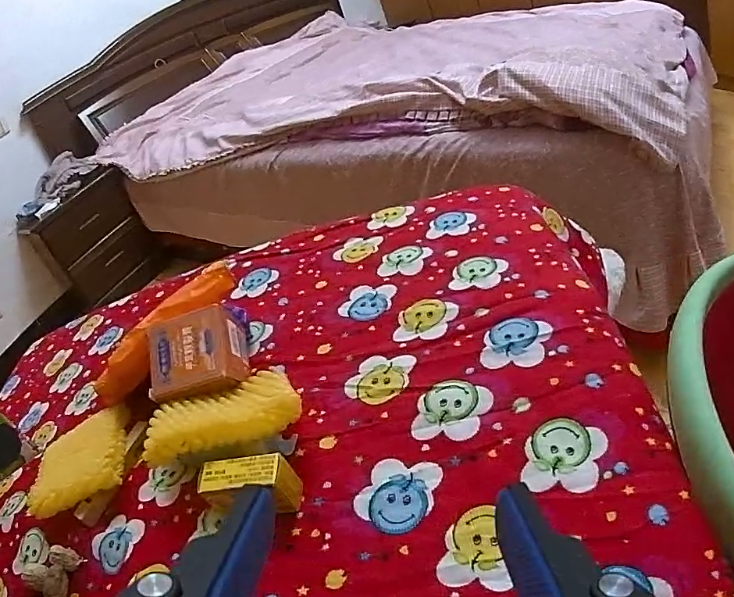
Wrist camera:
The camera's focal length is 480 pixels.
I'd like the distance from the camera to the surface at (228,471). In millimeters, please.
The depth is 196 millimeters.
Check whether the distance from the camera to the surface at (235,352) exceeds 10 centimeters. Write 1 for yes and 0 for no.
1
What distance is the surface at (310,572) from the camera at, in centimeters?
The depth is 17.4 centimeters.
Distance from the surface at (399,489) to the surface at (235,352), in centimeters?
Close to 11.9 centimeters.
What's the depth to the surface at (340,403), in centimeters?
That's 24.8 centimeters.
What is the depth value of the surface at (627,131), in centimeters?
62.6 centimeters from the camera.
